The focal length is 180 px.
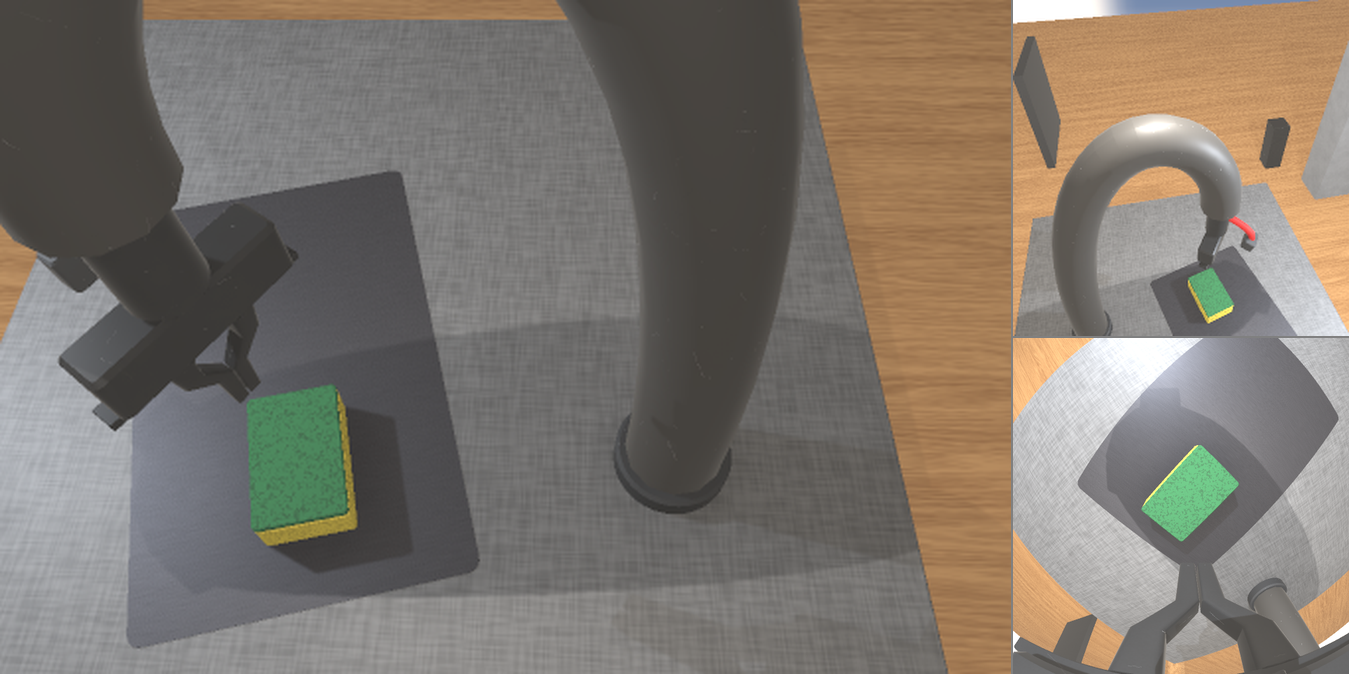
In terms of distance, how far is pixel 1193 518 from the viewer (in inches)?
8.87

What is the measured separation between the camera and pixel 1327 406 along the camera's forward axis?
20.9 centimetres

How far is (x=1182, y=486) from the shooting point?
212 millimetres

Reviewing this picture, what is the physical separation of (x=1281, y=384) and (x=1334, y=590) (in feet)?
8.426

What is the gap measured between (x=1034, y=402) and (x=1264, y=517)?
44.2 cm

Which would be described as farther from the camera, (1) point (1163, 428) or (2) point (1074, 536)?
(2) point (1074, 536)

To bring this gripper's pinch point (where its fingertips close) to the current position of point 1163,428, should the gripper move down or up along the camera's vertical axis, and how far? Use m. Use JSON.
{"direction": "up", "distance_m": 0.142}

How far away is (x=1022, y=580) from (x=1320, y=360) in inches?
100.11

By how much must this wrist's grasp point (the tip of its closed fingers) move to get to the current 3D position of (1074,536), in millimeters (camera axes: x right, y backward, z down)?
(-195, -175, 16)

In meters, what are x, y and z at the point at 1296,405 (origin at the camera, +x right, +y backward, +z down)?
(0.185, -0.213, -0.161)

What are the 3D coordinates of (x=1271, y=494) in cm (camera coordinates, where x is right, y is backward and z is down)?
(14.4, -25.9, -1.8)

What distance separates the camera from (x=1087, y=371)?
0.621ft

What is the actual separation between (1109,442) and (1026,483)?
188mm

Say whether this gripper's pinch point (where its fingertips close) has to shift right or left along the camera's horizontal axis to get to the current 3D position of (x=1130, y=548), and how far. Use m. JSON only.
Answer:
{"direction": "left", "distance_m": 0.092}

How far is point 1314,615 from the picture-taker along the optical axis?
163.2cm

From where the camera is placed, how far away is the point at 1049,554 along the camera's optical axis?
28.6 centimetres

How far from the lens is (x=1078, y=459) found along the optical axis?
23.3 centimetres

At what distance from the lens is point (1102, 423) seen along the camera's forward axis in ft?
0.718

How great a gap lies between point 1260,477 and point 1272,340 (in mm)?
244

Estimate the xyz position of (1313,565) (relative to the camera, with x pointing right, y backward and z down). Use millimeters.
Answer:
(305, -316, 136)

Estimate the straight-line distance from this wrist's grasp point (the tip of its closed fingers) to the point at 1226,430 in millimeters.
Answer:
200

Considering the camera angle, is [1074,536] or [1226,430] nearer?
[1226,430]

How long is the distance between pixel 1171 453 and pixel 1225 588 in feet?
0.876

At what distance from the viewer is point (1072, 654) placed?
93.8 cm
